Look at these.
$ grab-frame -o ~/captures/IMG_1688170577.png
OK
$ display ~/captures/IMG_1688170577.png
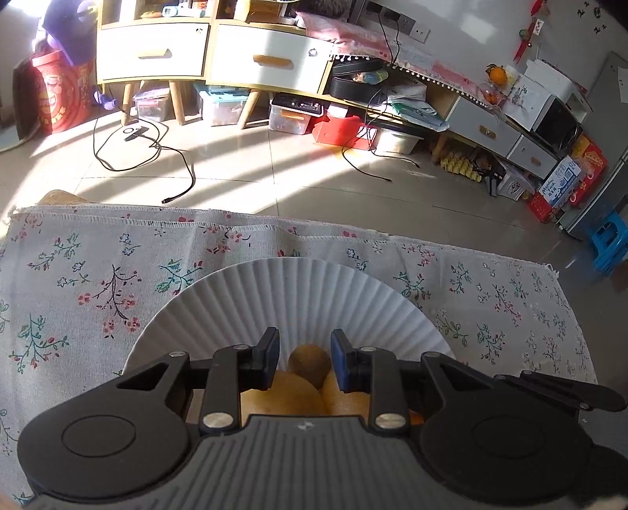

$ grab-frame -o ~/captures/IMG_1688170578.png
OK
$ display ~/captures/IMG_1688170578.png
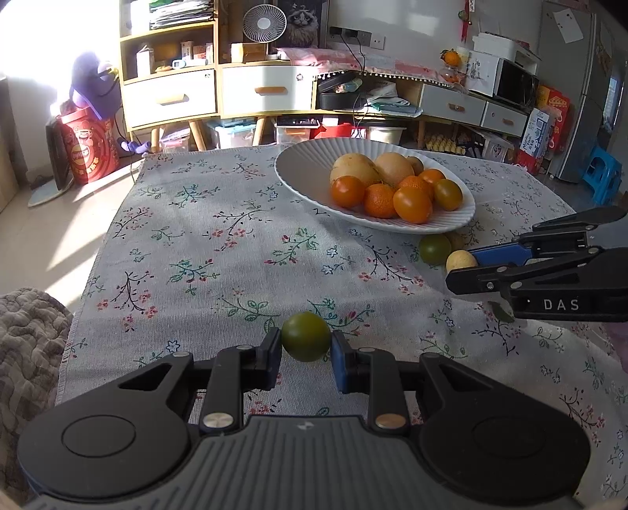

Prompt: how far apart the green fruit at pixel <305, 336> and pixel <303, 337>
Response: 0.1 centimeters

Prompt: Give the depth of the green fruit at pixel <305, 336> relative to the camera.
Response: 11.7 centimeters

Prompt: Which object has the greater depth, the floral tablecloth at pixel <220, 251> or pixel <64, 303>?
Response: pixel <64, 303>

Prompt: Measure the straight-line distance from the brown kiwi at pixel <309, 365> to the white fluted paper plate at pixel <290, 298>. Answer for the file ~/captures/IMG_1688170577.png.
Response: 3.6 centimeters

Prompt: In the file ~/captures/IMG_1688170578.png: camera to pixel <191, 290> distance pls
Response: 15.3 centimeters

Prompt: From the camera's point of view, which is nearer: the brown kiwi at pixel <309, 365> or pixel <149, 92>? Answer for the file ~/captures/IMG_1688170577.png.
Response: the brown kiwi at pixel <309, 365>

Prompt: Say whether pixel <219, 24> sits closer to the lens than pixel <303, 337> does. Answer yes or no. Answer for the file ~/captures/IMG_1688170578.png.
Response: no

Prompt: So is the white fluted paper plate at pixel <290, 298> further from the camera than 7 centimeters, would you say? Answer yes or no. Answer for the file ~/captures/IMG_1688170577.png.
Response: yes

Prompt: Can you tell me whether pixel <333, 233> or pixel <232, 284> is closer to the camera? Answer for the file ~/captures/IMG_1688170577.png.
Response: pixel <232, 284>

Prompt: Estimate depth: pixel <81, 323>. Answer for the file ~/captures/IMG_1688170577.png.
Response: 12.0 centimeters

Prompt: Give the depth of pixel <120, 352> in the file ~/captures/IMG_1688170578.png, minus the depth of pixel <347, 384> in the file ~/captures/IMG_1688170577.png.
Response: 2.8 centimeters

